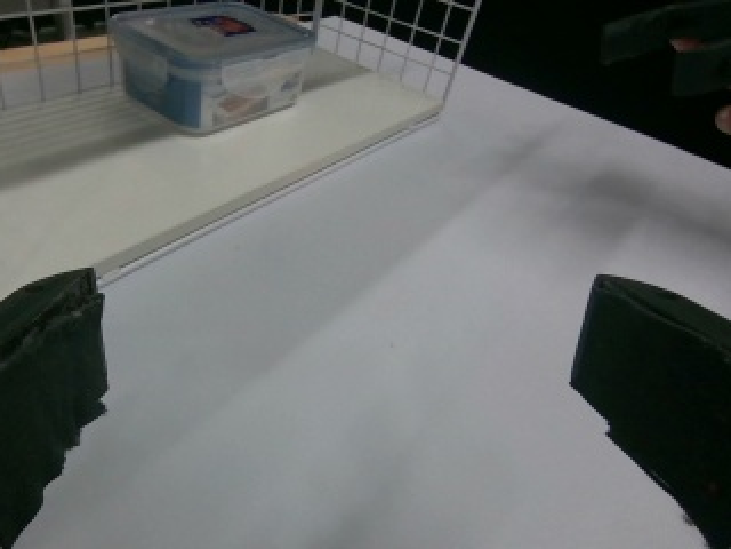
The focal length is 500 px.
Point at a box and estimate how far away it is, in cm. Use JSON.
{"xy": [213, 56], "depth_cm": 29.5}
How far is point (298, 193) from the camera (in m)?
0.32
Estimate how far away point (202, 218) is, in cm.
26.4
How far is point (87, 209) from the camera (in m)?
0.25
